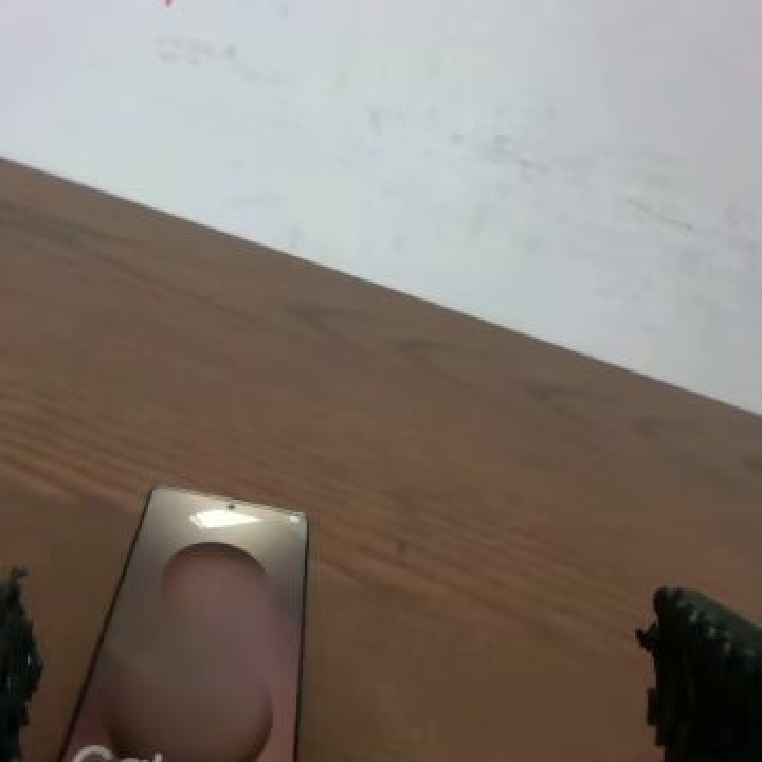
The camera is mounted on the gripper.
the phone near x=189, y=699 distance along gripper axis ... 9.9 cm
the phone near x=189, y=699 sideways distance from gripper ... left by 6.1 cm
